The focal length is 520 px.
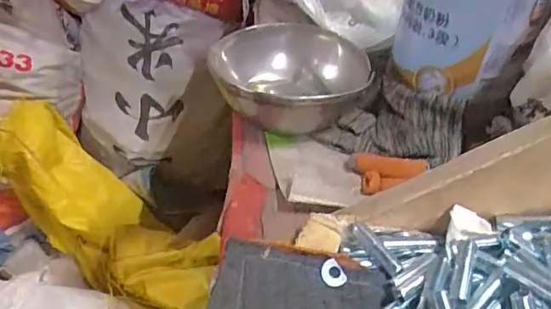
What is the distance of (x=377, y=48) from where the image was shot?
607mm

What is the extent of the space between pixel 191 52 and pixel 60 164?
30.9 cm

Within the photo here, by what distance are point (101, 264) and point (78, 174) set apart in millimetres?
159

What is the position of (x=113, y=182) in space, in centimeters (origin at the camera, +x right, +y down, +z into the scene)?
(-28.4, 5.0, 91.3)

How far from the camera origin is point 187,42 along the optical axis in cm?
94.9

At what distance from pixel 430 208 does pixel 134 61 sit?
654 millimetres

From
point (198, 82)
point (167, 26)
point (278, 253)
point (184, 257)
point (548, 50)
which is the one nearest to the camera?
point (278, 253)

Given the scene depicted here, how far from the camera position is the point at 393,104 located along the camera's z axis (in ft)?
1.75

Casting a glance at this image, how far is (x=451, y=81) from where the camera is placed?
0.49m

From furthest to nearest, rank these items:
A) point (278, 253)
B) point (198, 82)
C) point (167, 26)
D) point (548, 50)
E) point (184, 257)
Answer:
point (198, 82) > point (167, 26) > point (184, 257) > point (548, 50) > point (278, 253)

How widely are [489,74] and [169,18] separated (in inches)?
20.13

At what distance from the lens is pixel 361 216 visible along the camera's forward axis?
0.39m

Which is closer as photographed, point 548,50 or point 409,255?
point 409,255

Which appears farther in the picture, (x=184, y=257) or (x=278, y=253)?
(x=184, y=257)

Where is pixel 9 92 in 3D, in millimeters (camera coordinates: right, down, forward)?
(-425, -100, 832)

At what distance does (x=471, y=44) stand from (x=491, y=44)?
17 mm

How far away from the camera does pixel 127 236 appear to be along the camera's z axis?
2.521ft

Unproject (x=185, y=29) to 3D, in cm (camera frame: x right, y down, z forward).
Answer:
(-15.5, -21.7, 90.0)

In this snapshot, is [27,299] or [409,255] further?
[27,299]

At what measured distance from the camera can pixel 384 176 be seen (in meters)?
0.45

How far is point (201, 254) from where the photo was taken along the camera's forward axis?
0.68 metres

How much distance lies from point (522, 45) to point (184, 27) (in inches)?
22.88

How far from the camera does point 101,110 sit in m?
0.93
